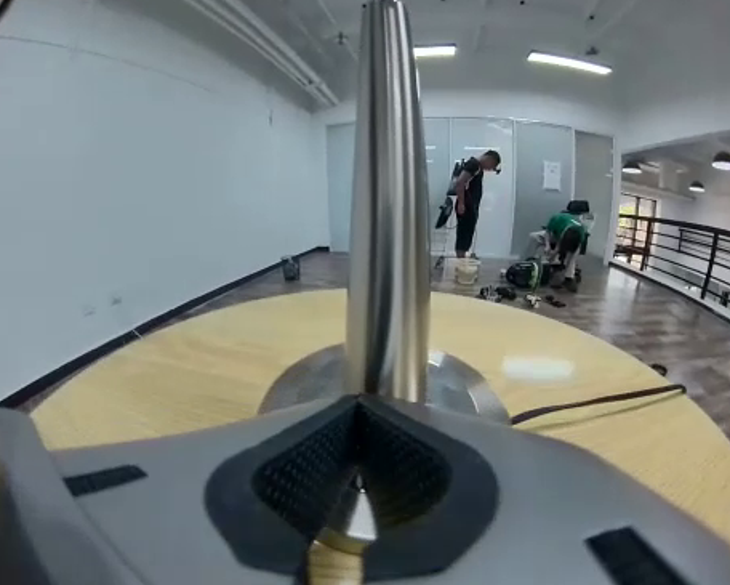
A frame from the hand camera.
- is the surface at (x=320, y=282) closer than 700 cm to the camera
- yes
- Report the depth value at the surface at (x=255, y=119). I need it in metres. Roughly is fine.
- 2.43 m
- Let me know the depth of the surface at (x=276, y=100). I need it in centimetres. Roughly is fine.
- 269 cm
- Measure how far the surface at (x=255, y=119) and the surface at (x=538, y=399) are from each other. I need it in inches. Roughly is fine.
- 139 in
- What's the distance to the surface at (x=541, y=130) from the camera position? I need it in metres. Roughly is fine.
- 2.97 m
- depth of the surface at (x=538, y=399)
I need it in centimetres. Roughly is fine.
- 17 cm
